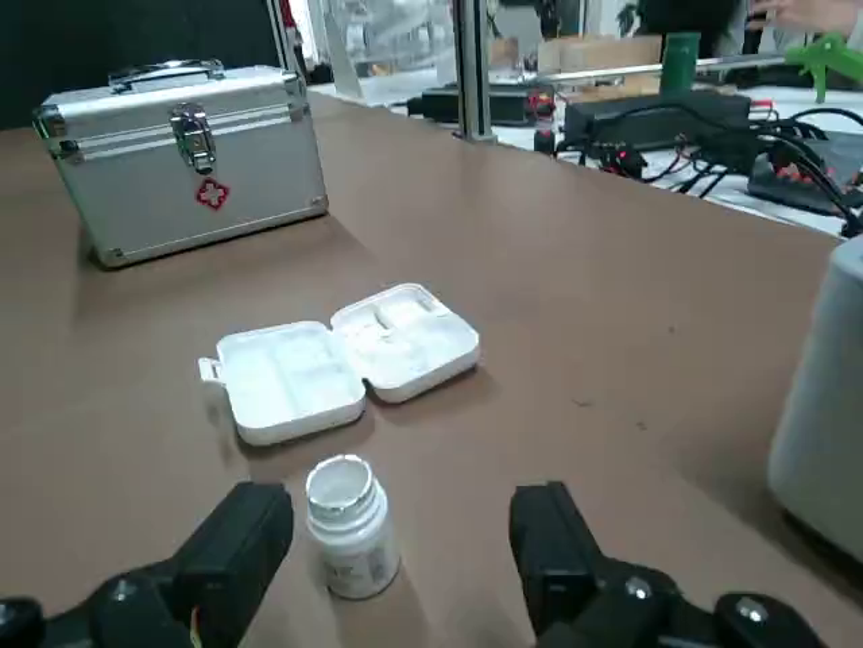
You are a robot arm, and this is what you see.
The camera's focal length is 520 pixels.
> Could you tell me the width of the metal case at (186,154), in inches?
roughly 9.5 inches
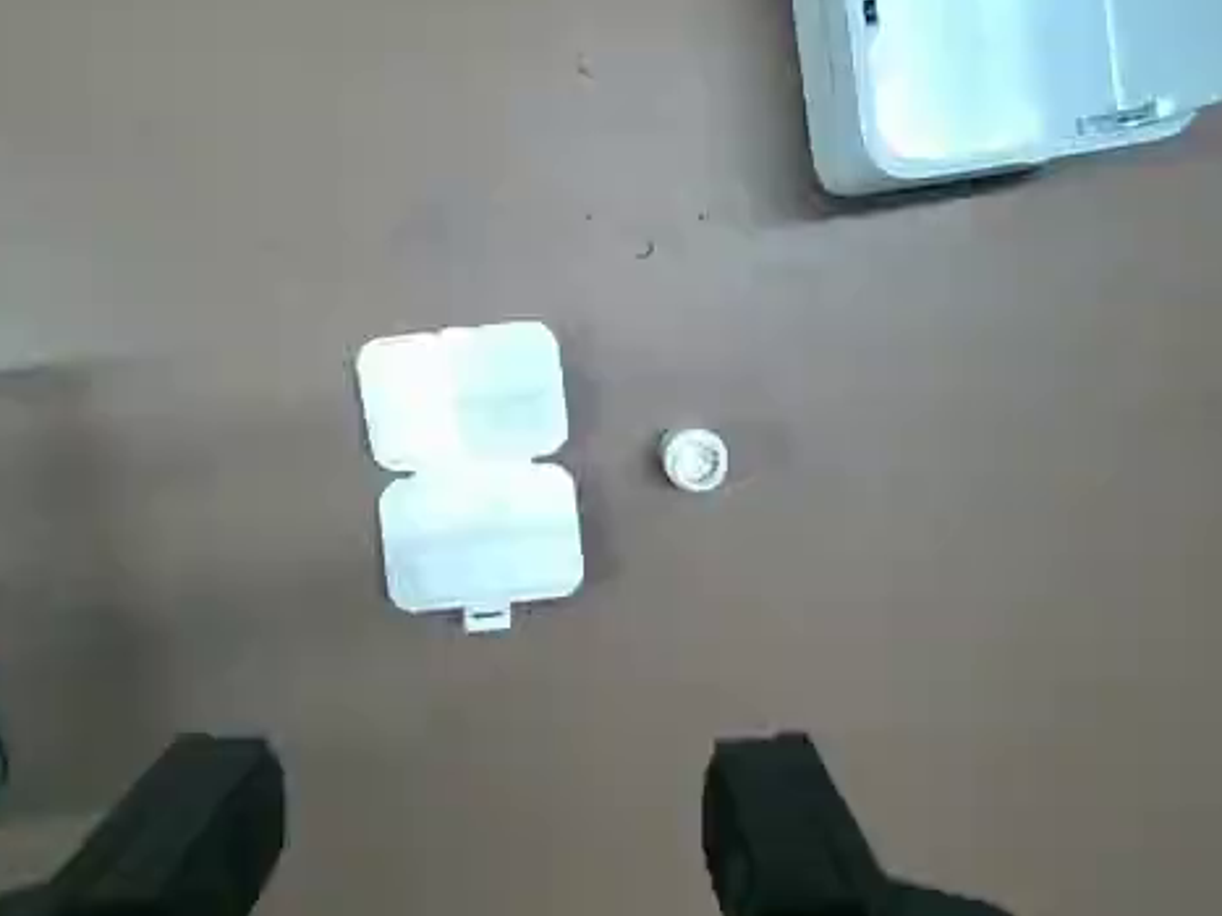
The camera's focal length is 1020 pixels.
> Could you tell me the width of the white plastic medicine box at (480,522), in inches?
roughly 3.9 inches
